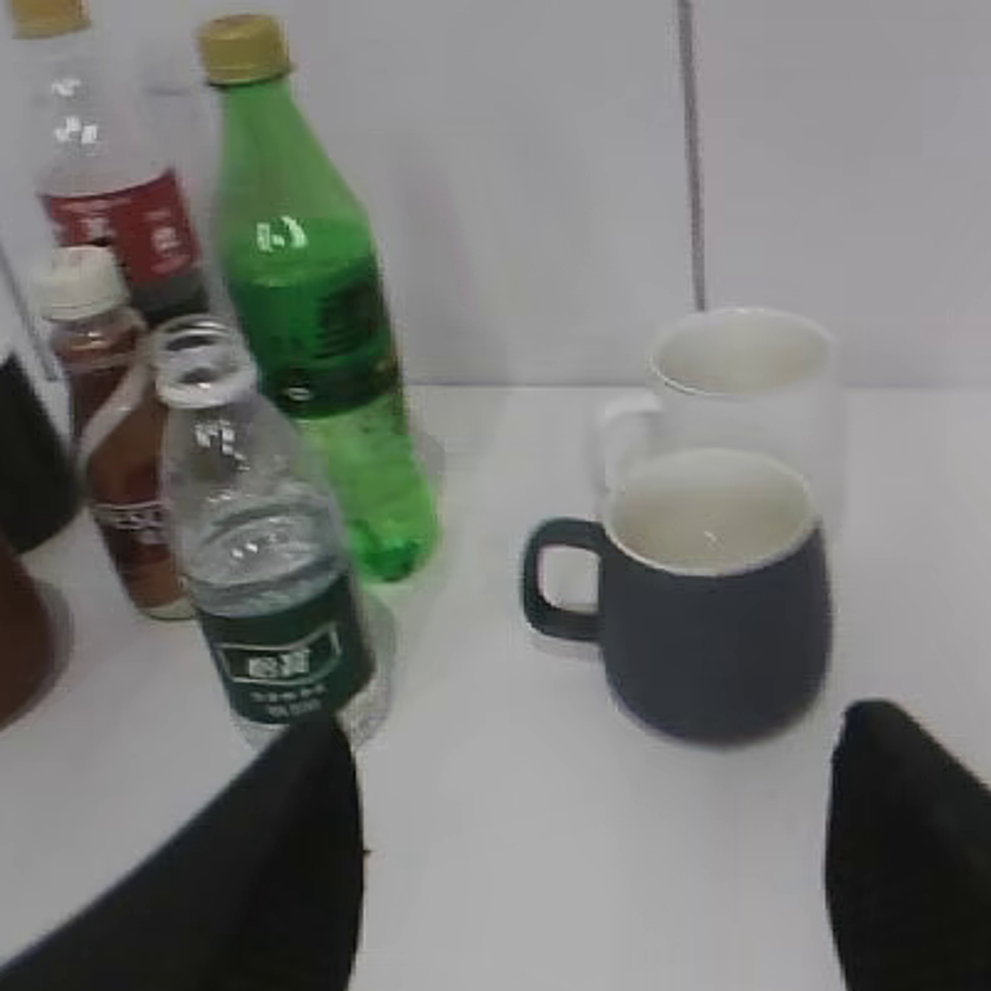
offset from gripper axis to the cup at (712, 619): right by 4.1 cm, down by 11.1 cm
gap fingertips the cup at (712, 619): 27.6 cm
